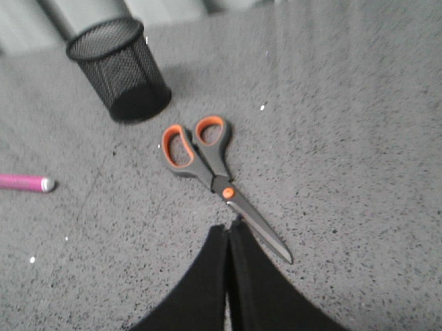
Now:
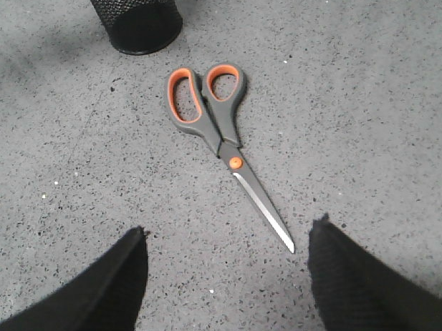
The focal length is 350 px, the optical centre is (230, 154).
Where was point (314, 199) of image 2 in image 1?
[304, 213]
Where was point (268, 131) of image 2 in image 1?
[255, 163]
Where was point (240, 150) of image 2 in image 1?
[231, 183]
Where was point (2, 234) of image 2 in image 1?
[17, 292]
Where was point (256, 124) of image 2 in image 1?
[243, 159]
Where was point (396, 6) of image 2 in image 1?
[349, 52]
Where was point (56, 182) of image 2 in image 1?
[66, 238]
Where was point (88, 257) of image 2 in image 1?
[99, 300]
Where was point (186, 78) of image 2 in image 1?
[178, 133]
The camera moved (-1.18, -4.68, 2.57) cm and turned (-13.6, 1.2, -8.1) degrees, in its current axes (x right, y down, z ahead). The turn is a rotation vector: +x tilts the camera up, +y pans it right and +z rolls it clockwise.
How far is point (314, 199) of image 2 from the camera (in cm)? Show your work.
Match in image 1: (304, 213)
Lens distortion: small
With the camera's turn undone = (304, 213) rotated by (13.6, -1.2, 8.1) degrees = (292, 139)
Parallax in y = 139 - 199 = -60 px
Pixels from centre = 139 - 154 = -15 px
Depth = (focal length * move down - pixels from centre * move ahead) / parallax = (350 * (-4.68) - (-15) * 2.57) / (-60) = (-1638 - (-38.55)) / (-60) = -1599.45 / (-60) = 26.7 cm
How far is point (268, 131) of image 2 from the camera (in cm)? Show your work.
Match in image 1: (255, 163)
Lens distortion: small
With the camera's turn undone = (255, 163) rotated by (13.6, -1.2, 8.1) degrees = (253, 82)
Parallax in y = 82 - 131 = -49 px
Pixels from centre = 82 - 154 = -72 px
Depth = (focal length * move down - pixels from centre * move ahead) / parallax = (350 * (-4.68) - (-72) * 2.57) / (-49) = (-1638 - (-185.04)) / (-49) = -1452.96 / (-49) = 29.7 cm
